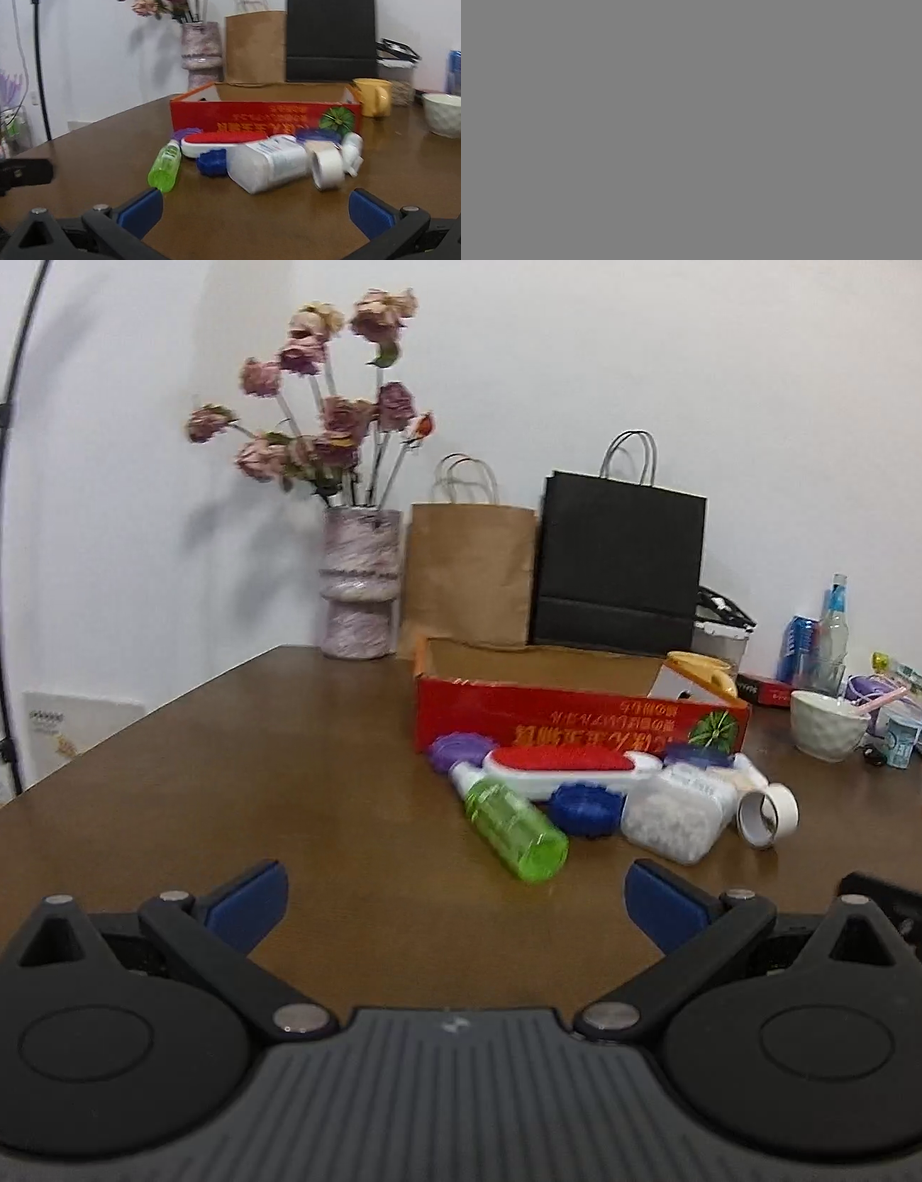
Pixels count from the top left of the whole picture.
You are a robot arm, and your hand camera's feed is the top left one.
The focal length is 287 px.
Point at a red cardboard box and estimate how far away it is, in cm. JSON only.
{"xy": [264, 114], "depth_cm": 47.1}
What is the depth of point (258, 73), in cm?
85.2
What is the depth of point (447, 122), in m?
0.45
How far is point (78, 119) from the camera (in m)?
1.29
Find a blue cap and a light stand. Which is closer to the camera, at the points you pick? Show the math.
Blue cap: at (212, 161), depth ≈ 36.2 cm
Light stand: at (36, 8), depth ≈ 76.2 cm
Compare the depths: 36.2 < 76.2
Closer: blue cap
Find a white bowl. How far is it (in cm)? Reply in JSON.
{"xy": [448, 113], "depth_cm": 43.9}
